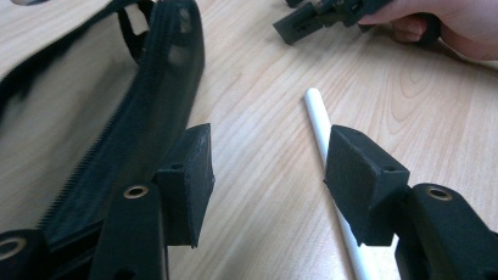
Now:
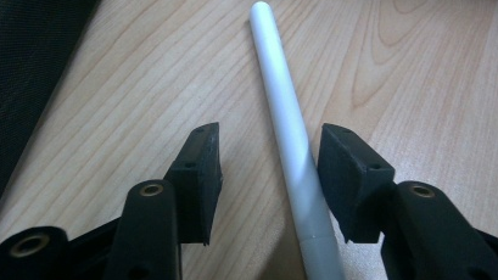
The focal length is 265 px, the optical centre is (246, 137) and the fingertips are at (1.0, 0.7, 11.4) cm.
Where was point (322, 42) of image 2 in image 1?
[353, 115]
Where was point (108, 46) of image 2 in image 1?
[208, 112]
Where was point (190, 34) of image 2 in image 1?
[263, 106]
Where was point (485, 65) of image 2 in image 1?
[465, 138]
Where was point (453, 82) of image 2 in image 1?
[443, 148]
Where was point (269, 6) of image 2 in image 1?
[318, 90]
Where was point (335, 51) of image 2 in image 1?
[362, 123]
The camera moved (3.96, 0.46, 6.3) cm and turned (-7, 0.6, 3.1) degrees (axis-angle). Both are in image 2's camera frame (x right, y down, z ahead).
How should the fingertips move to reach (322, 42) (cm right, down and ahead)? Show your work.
In image 1: (353, 115)
Lens distortion: small
Corrected for the turn = (353, 115) rotated by (7, -0.6, -3.1) degrees = (350, 76)
Shift in y = 76 − 42 = 34 px
Pixels from centre = 76 − 137 = -61 px
Depth = (focal length × move down − pixels from centre × move ahead) ÷ shift = (265 × 0.46 − (-61) × 6.3) ÷ 34 = (121.9 − (-384.3)) ÷ 34 = 506.2 ÷ 34 = 14.9 cm
Right of the camera = (x − centre x) × depth ÷ focal length = (322 − 246) × 14.9 ÷ 265 = 4.3 cm
Down from the camera = (y − centre y) × depth ÷ focal length = (42 − 137) × 14.9 ÷ 265 = -5.3 cm
From the fingertips = (right, down, depth) − fingertips = (4.3, -5.3, 14.9) − (1.0, 0.7, 11.4) = (3.3, -6.0, 3.5) cm
If I closed now, would that point be between the fingertips? no
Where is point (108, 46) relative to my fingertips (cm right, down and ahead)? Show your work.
In image 1: (208, 112)
Lens distortion: small
Corrected for the turn = (208, 112) rotated by (7, -0.6, -3.1) degrees = (202, 81)
Shift in x = 202 − 108 = 94 px
Pixels from centre = 202 − 246 = -44 px
Depth = (focal length × move right − pixels from centre × move ahead) ÷ shift = (265 × 3.96 − (-44) × 6.3) ÷ 94 = (1049.4 − (-277.2)) ÷ 94 = 1326.6 ÷ 94 = 14.1 cm
Right of the camera = (x − centre x) × depth ÷ focal length = (108 − 246) × 14.1 ÷ 265 = -7.3 cm
Down from the camera = (y − centre y) × depth ÷ focal length = (46 − 137) × 14.1 ÷ 265 = -4.8 cm
From the fingertips = (right, down, depth) − fingertips = (-7.3, -4.8, 14.1) − (1.0, 0.7, 11.4) = (-8.3, -5.5, 2.7) cm
If I closed now, would that point be between the fingertips? no
